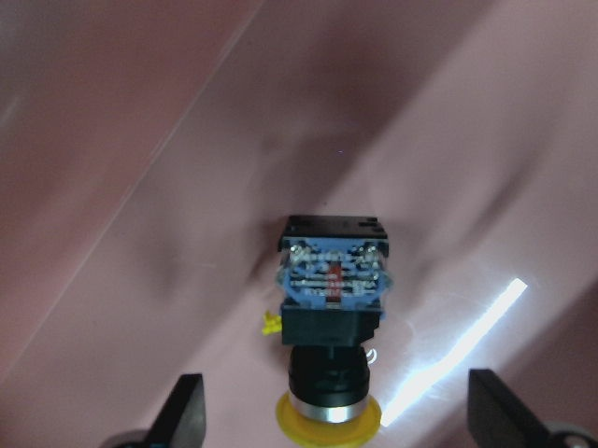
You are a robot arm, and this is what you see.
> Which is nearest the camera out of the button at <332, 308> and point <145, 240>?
The button at <332, 308>.
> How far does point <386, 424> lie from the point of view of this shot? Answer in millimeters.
184 millimeters.
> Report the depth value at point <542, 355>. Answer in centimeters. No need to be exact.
17 centimeters.
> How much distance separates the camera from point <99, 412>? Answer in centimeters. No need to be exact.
19 centimeters.
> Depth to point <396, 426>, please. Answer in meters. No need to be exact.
0.18 meters.
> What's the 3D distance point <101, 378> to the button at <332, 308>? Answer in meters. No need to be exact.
0.11 meters.
